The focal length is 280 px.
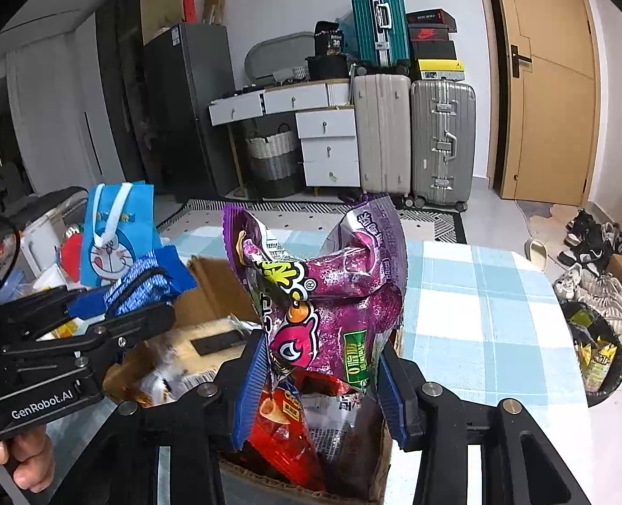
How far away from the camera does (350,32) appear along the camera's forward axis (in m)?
1.444

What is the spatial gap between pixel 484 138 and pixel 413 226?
1.124 meters

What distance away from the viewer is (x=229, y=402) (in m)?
0.071

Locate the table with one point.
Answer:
[487,300]

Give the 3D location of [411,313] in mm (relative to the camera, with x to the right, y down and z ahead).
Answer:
(133, 79, 344)

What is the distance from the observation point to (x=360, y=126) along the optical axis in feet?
5.594

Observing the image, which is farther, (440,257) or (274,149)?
(274,149)

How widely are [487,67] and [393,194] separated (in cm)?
136.8

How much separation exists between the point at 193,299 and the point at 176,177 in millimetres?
2581

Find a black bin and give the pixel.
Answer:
(595,353)

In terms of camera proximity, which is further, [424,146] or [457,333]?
[424,146]

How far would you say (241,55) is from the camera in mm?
2054

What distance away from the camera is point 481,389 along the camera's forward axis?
0.231 meters

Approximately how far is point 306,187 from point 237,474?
2.282 metres

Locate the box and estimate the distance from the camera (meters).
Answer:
(306,494), 0.094 meters

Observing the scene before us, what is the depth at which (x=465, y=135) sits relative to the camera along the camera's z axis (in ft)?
4.698

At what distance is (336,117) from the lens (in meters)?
1.727

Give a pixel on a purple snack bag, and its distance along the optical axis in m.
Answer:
[332, 286], 0.112 m

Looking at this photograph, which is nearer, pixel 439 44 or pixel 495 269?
pixel 495 269

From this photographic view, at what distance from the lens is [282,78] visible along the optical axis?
1.959 metres

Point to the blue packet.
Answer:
(142, 282)

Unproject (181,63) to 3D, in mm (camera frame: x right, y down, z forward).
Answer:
(-1059, -1553, 1695)
